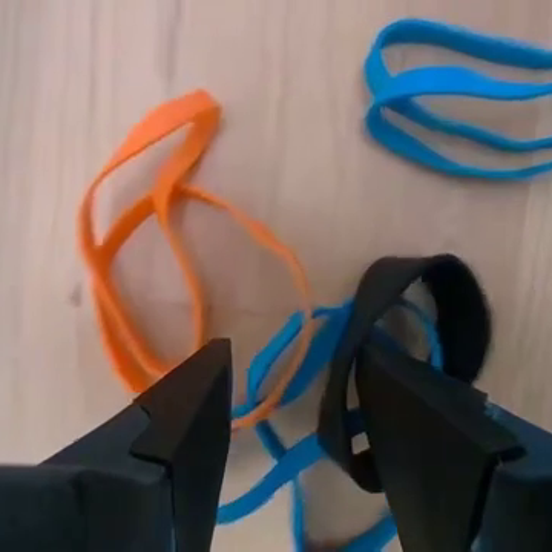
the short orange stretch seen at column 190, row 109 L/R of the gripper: left
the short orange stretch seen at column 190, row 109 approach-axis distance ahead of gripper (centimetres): 3.0
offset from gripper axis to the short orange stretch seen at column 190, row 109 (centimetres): 2.5 left and 5.3 up
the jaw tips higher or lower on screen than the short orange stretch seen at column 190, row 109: lower
